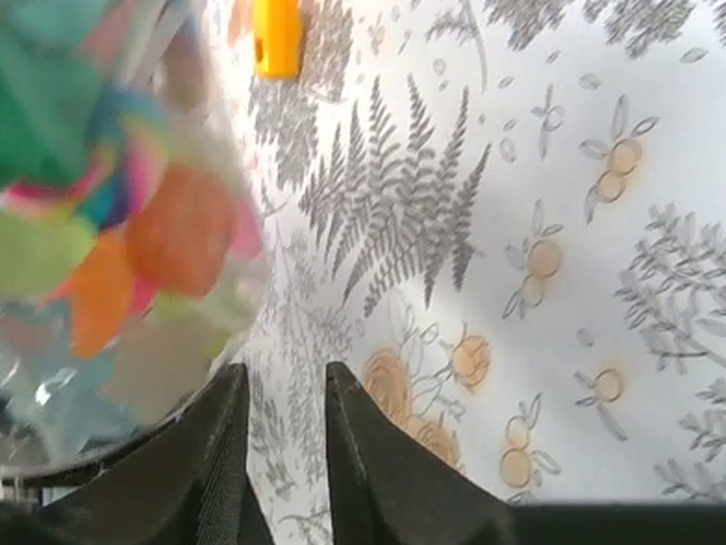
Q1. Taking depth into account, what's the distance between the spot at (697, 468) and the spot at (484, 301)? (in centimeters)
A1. 8.7 centimeters.

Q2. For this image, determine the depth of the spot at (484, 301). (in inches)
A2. 9.3 inches.

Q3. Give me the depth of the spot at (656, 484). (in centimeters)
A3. 17.3 centimeters.

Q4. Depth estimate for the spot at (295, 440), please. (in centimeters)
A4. 35.3 centimeters.

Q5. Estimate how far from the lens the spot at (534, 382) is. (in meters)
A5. 0.213 meters.

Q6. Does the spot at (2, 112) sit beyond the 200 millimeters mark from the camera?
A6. No.

